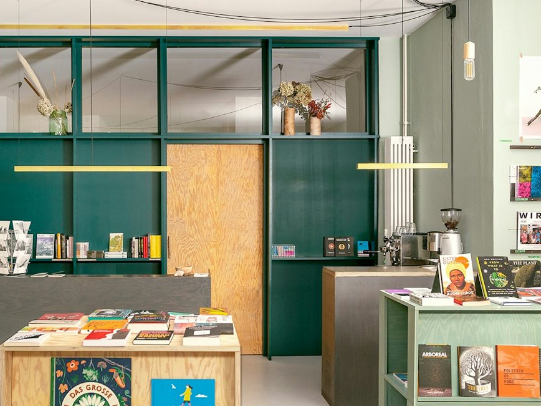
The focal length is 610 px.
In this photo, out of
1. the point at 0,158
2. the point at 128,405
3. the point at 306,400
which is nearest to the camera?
the point at 128,405

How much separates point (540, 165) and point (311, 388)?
8.70 feet

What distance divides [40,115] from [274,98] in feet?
8.35

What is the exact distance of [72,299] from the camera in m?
4.79

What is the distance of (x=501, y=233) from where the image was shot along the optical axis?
16.5ft

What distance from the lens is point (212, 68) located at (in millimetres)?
6741

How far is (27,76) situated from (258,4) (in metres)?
2.66

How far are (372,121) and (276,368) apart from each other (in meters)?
2.82

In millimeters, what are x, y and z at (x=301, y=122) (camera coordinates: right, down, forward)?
(334, -897, 6908)

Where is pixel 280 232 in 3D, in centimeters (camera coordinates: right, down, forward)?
(10, 32, 673)

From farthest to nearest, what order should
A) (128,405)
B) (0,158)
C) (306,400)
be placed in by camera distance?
(0,158)
(306,400)
(128,405)

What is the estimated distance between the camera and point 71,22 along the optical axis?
587cm

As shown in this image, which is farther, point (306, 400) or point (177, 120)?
point (177, 120)

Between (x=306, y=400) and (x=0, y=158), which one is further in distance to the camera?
(x=0, y=158)

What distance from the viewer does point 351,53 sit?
691cm

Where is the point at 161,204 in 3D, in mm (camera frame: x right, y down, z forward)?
(-1165, 20, 6390)

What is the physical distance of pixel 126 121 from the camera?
21.3ft

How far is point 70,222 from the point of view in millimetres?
6312

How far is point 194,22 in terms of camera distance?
598 centimetres

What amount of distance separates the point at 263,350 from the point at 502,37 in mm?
3831

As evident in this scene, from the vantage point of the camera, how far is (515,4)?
5.10 meters

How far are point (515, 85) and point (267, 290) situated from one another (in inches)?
123
